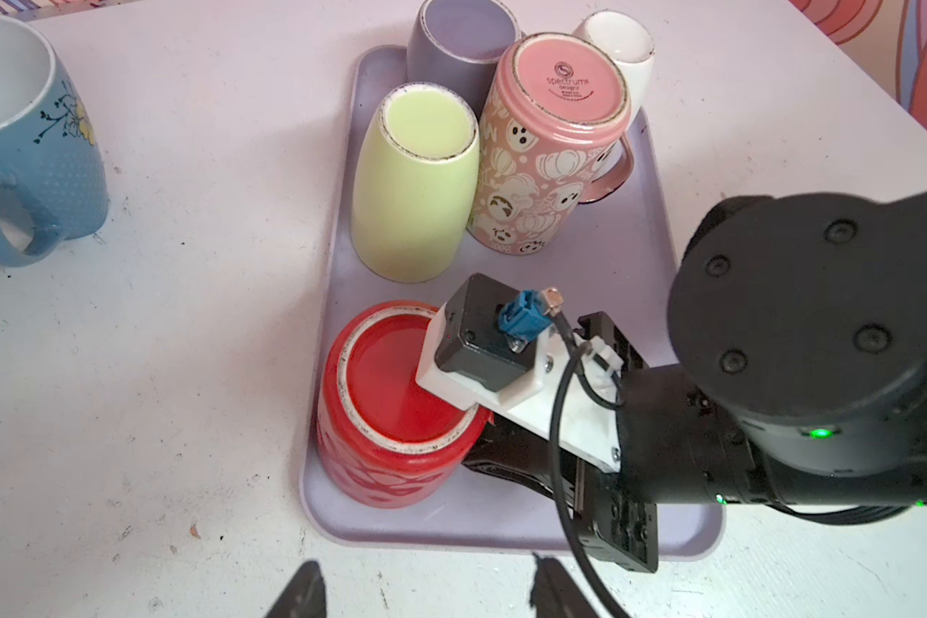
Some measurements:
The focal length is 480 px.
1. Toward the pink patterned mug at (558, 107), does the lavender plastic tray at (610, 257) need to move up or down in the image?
Up.
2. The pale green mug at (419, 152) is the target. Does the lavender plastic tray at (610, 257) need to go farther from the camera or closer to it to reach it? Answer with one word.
Closer.
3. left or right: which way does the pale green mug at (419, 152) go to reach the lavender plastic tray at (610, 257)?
Right.
